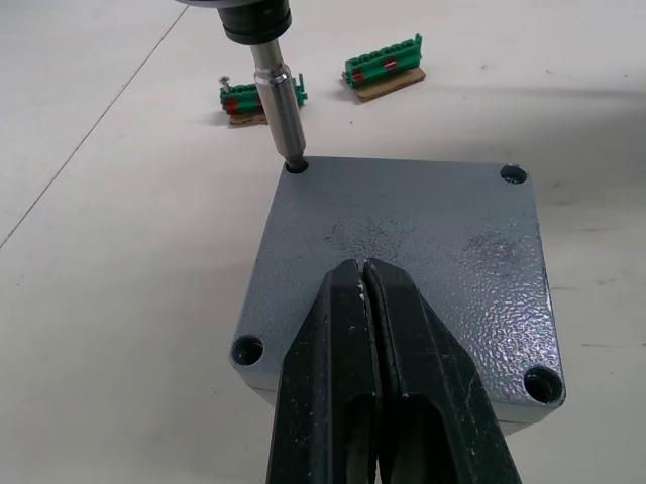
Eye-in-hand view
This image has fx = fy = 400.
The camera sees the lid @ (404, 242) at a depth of 109 mm.
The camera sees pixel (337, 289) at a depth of 79 mm.
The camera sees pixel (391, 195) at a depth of 120 mm.
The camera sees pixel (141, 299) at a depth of 163 mm.
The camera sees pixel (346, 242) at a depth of 110 mm.
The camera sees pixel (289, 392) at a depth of 60 mm.
